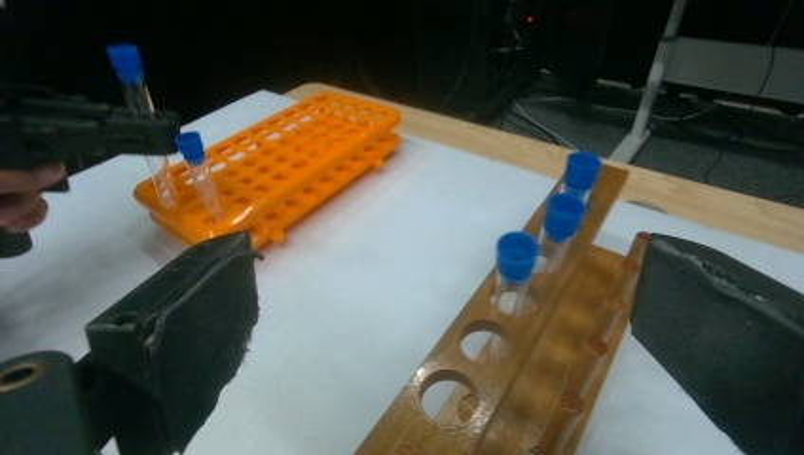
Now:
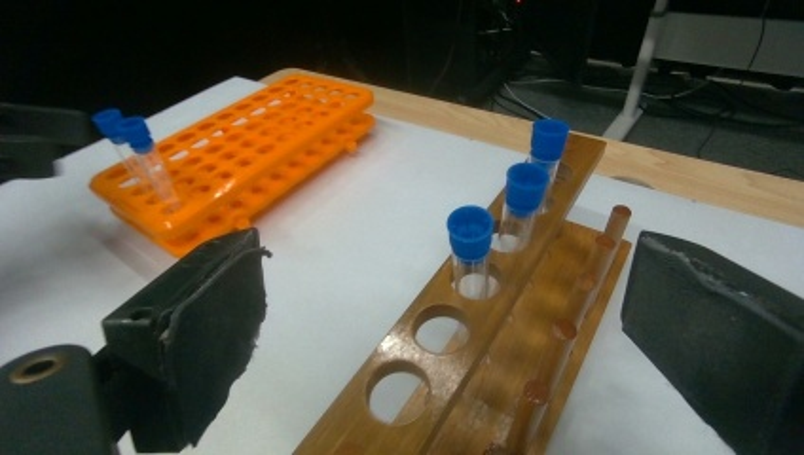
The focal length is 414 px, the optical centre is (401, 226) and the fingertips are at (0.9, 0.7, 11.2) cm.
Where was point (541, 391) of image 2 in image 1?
[577, 401]
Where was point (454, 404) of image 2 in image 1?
[499, 410]
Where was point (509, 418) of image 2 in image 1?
[536, 427]
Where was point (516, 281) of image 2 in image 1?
[551, 300]
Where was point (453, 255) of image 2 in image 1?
[497, 275]
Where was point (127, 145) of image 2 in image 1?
[181, 156]
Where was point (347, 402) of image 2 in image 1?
[403, 406]
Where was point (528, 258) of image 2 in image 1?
[561, 279]
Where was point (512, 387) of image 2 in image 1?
[540, 399]
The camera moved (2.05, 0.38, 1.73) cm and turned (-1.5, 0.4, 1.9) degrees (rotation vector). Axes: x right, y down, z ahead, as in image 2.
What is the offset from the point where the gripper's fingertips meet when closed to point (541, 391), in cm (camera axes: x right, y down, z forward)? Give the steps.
Same point in image 1: (577, 401)
Lens distortion: small
Without the rotation = (577, 401) rotated by (1.5, -0.4, -1.9) degrees = (577, 382)
Shift in x = 577 - 541 = 36 px
Pixels from centre = 577 - 401 = 176 px
Depth = (focal length · move right - pixels from centre · move ahead) / shift = (414 · 2.05 - 176 · 1.73) / 36 = (848.7 - 304.48) / 36 = 544.22 / 36 = 15.1 cm
Right of the camera = (x - centre x) · depth / focal length = (541 - 401) · 15.1 / 414 = 5.1 cm
Down from the camera = (y - centre y) · depth / focal length = (391 - 226) · 15.1 / 414 = 6.0 cm
From the fingertips = (right, down, depth) - fingertips = (5.1, 6.0, 15.1) - (0.9, 0.7, 11.2) = (4.2, 5.3, 3.9) cm
Would closing now pinch that exact spot? no
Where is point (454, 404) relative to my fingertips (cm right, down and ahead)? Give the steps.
Same point in image 1: (499, 410)
Lens distortion: small
Without the rotation = (499, 410) rotated by (1.5, -0.4, -1.9) degrees = (501, 394)
Shift in x = 501 - 454 = 47 px
Pixels from centre = 501 - 401 = 100 px
Depth = (focal length · move right - pixels from centre · move ahead) / shift = (414 · 2.05 - 100 · 1.73) / 47 = (848.7 - 173) / 47 = 675.7 / 47 = 14.4 cm
Right of the camera = (x - centre x) · depth / focal length = (454 - 401) · 14.4 / 414 = 1.8 cm
Down from the camera = (y - centre y) · depth / focal length = (404 - 226) · 14.4 / 414 = 6.2 cm
From the fingertips = (right, down, depth) - fingertips = (1.8, 6.2, 14.4) - (0.9, 0.7, 11.2) = (0.9, 5.5, 3.2) cm
Would closing now pinch that exact spot? no
